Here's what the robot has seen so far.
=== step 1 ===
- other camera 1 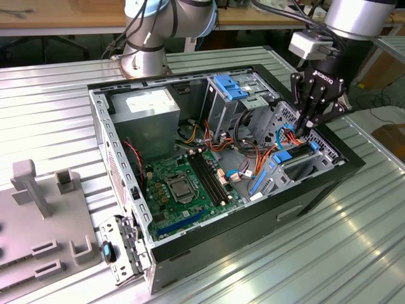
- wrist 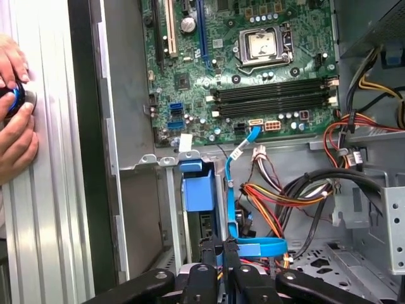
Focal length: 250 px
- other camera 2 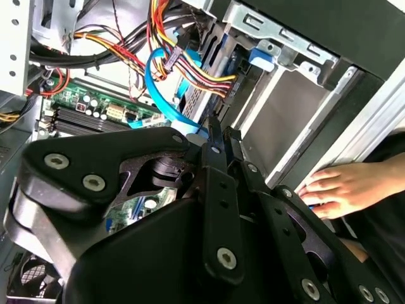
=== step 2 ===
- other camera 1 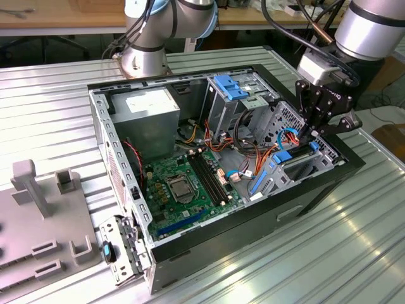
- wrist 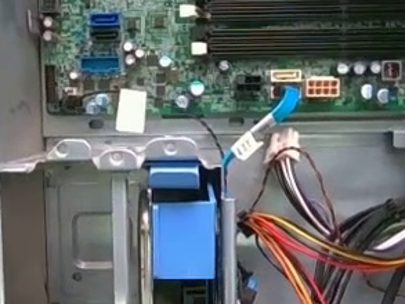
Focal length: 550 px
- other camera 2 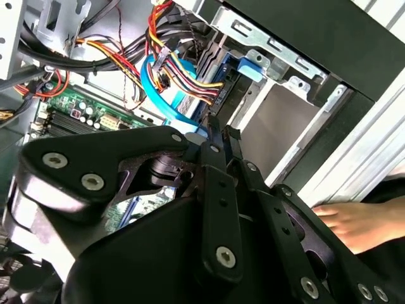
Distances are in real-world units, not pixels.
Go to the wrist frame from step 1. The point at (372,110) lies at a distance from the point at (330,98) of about 7.0 centimeters.
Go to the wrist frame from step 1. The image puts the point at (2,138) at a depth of 35.6 centimeters.
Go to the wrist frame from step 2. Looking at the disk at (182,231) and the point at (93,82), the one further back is the point at (93,82).
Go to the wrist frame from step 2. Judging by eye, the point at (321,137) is 33.9 centimeters from the camera.
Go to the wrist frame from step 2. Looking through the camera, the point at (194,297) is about 19.2 centimeters away.
